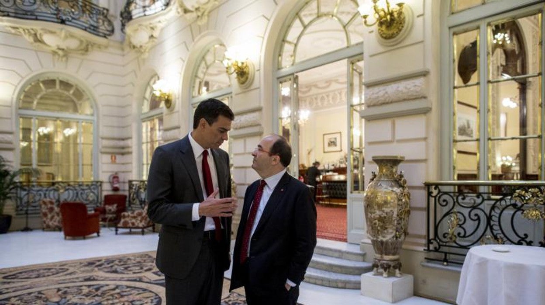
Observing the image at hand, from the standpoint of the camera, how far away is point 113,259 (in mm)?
6422

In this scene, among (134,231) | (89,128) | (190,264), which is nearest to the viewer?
(190,264)

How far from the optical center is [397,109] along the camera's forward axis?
15.7 ft

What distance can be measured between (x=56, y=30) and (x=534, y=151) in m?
10.8

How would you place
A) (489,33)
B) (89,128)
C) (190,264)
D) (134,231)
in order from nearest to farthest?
(190,264) < (489,33) < (134,231) < (89,128)

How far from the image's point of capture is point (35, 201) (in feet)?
35.0

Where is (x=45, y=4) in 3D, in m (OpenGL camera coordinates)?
(-6.01, 3.92, -10.82)

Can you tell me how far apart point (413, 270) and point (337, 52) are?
320 centimetres

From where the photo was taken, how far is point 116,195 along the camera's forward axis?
11.0 meters

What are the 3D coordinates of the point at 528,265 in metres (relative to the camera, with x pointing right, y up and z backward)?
(1.55, -0.69, -2.48)

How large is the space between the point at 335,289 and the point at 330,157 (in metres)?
11.9

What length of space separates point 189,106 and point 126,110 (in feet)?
11.6

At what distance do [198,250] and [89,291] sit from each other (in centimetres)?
330

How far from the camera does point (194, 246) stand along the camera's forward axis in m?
2.03

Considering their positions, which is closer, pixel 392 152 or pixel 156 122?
pixel 392 152

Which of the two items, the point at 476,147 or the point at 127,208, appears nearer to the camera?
the point at 476,147

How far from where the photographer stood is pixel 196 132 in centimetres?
216

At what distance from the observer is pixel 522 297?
2479mm

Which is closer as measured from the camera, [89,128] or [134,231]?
[134,231]

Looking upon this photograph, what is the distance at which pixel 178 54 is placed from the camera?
9.63 meters

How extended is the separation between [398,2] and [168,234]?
3845 mm

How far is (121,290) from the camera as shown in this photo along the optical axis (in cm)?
466

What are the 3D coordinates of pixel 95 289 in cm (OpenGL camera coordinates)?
(-204, -158, -473)
